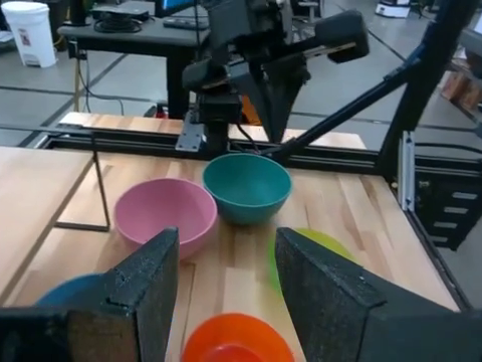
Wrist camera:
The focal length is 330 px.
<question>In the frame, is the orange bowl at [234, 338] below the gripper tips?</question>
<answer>Yes</answer>
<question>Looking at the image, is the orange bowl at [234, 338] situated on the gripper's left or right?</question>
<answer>Right</answer>
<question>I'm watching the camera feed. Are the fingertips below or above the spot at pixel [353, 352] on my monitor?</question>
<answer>Above</answer>
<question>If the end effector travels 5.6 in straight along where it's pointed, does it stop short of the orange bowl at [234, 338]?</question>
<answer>Yes</answer>
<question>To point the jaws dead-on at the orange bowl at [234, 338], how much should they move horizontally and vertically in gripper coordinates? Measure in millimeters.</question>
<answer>Right 31 mm, down 246 mm</answer>
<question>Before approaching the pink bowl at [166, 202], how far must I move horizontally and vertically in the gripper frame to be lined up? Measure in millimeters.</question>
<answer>Left 65 mm, down 154 mm</answer>
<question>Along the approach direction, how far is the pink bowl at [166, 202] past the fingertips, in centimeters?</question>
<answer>39 cm</answer>
